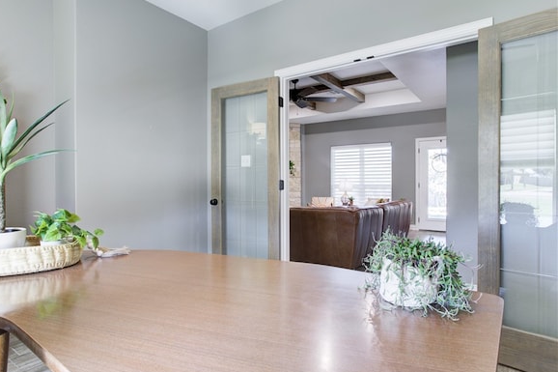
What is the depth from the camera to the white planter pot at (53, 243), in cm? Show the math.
Edge pixels: (39, 243), (64, 242)
Actual span across the line of sight ≈ 9.3 cm
Span in the image = √((64 - 39)² + (243 - 242)²) = 25 px
Focal length ≈ 340 px
Distance = focal length · actual span / span in the image = 340 · 9.3 / 25 = 126.5 cm
